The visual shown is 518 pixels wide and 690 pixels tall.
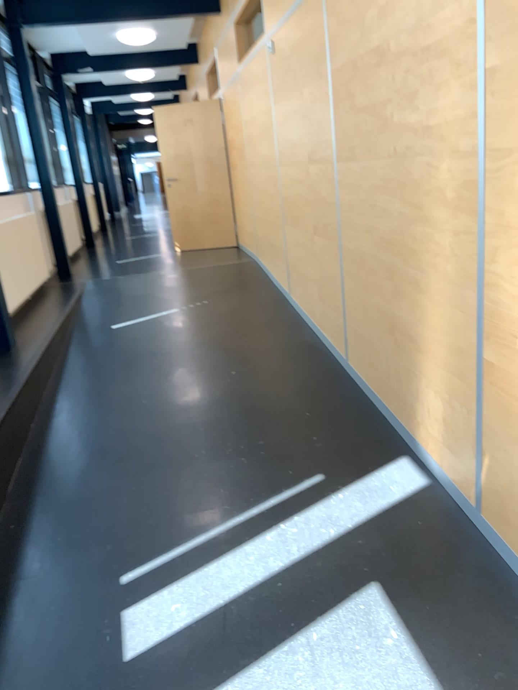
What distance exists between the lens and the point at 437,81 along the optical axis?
7.08 ft

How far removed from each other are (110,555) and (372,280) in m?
1.88

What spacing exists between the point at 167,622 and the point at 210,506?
0.65m

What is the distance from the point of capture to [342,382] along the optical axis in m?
3.73

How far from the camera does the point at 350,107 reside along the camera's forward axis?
3.08 m

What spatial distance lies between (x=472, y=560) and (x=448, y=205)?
4.43 ft

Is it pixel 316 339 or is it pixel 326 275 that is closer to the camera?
pixel 326 275

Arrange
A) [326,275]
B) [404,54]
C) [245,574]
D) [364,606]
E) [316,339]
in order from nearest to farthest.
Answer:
[364,606] → [245,574] → [404,54] → [326,275] → [316,339]

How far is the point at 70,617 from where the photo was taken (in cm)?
212

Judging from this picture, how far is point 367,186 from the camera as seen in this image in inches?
119

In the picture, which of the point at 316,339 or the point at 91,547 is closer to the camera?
the point at 91,547

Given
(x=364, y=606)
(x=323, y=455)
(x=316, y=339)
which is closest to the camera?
(x=364, y=606)

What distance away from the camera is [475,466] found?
228cm

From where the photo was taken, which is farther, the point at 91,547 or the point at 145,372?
the point at 145,372

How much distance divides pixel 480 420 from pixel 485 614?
0.67m

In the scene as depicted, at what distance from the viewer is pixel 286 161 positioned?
14.8 ft

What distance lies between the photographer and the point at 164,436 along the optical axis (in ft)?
10.7

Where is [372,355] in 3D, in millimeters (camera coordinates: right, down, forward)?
(655, 105, 3309)

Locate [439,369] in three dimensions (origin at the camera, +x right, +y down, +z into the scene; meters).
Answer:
(0.78, 0.14, 2.49)

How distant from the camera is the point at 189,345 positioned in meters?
4.57

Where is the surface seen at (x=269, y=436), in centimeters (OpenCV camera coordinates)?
(7, 54, 316)

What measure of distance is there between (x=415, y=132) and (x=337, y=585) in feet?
5.96

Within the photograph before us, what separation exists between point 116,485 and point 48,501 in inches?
12.7
